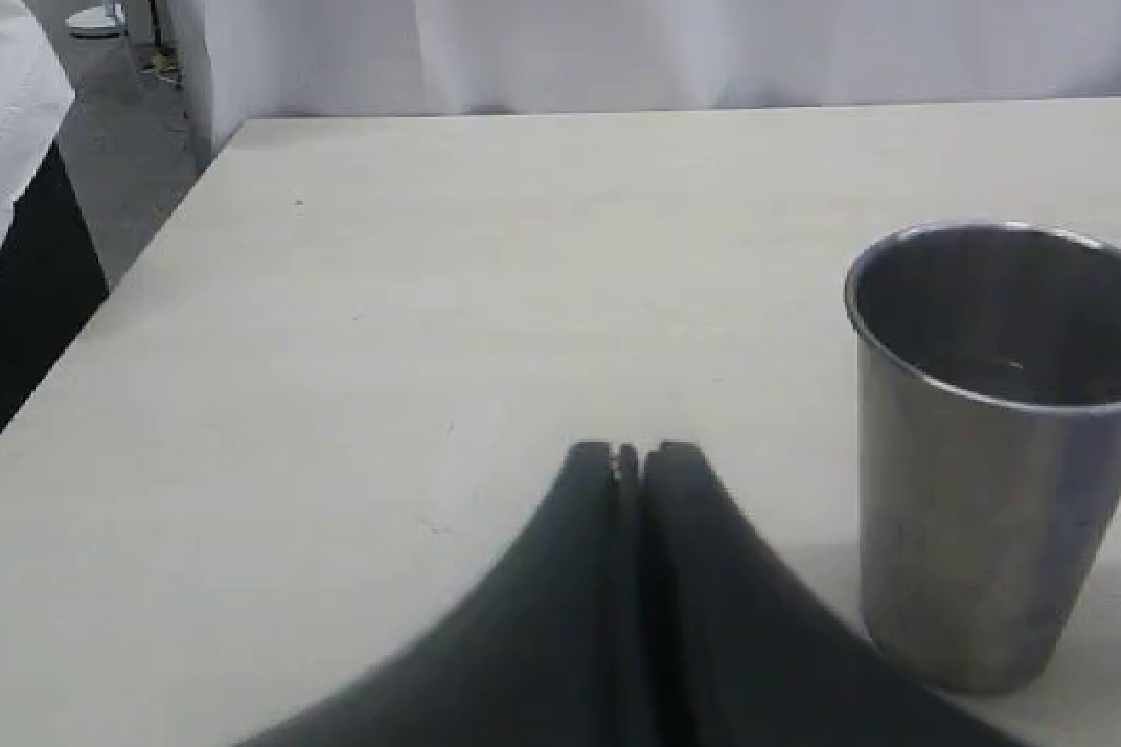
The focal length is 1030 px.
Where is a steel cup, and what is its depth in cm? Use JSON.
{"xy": [1015, 442], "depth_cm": 24.4}
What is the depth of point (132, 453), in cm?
41.2
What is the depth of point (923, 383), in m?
0.248
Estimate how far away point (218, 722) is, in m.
0.310
